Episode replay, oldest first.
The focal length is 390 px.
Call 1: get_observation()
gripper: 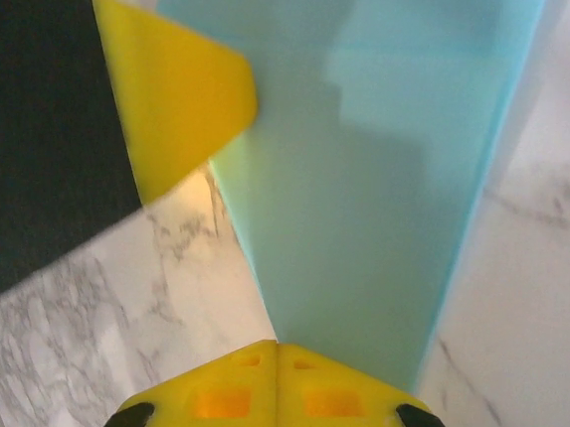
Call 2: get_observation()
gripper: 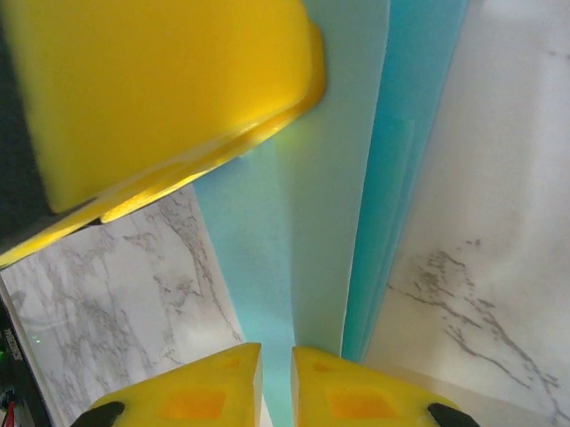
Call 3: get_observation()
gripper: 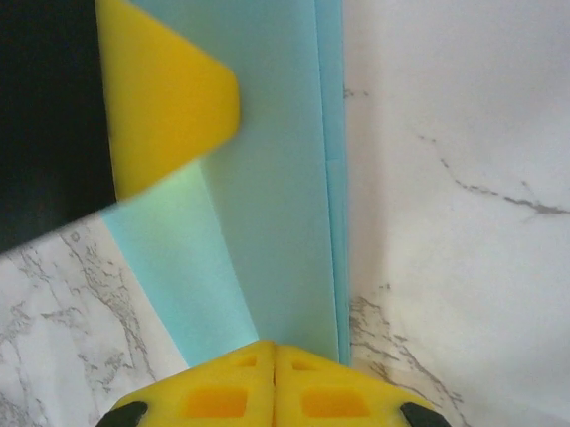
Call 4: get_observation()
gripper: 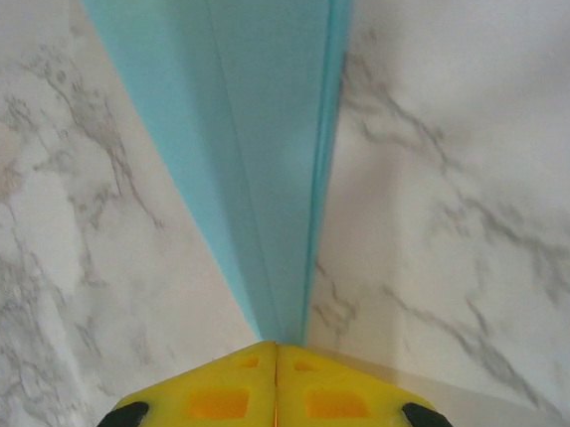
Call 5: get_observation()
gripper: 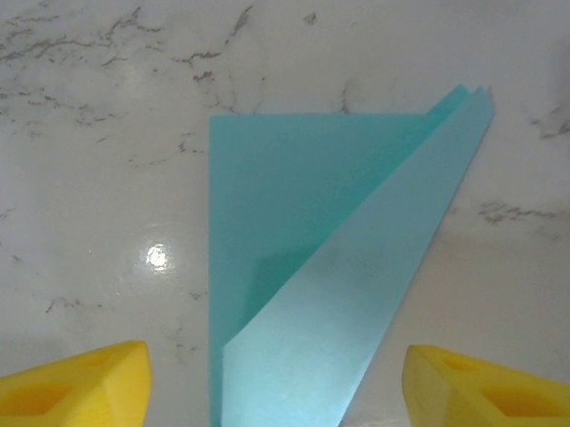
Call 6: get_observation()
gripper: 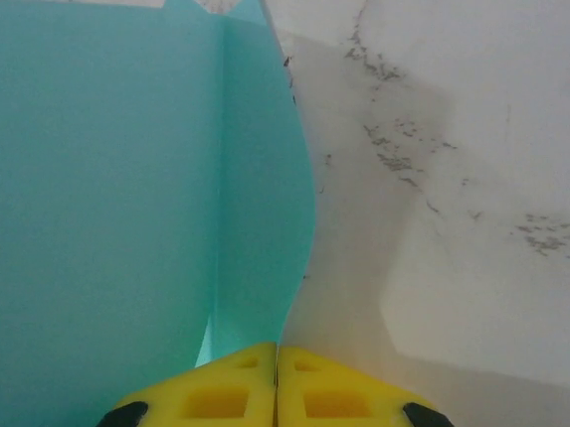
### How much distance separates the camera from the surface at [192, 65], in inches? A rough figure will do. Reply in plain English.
Roughly 4 inches.

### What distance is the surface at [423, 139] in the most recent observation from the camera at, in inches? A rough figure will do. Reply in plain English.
Looks like 3 inches.

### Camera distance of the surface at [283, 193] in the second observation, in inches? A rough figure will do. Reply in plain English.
It's roughly 4 inches from the lens.

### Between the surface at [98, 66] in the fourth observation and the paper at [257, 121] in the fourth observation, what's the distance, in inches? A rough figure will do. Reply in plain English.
Estimated: 3 inches.

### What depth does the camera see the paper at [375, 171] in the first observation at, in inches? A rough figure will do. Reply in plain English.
Depth: 3 inches.

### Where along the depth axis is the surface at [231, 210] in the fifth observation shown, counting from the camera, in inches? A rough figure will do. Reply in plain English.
Close to 5 inches.

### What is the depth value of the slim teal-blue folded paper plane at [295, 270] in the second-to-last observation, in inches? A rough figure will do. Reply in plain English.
Looks like 5 inches.

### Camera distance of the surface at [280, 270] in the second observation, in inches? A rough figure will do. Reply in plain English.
The camera is 4 inches from the surface at [280, 270] in the second observation.

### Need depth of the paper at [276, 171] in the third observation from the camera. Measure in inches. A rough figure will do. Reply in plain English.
The paper at [276, 171] in the third observation sits about 4 inches away.

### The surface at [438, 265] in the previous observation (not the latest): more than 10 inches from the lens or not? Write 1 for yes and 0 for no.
0

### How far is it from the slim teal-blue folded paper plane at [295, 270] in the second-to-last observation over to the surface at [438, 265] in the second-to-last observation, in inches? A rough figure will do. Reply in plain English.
It's about 2 inches.

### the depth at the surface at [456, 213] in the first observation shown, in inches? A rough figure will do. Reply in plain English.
3 inches.

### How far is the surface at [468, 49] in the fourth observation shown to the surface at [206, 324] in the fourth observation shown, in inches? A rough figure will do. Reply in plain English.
Best guess: 4 inches.

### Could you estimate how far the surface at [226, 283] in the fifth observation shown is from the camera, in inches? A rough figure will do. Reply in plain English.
Roughly 5 inches.

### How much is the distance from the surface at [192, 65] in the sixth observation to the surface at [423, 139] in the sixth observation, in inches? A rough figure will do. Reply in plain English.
About 2 inches apart.

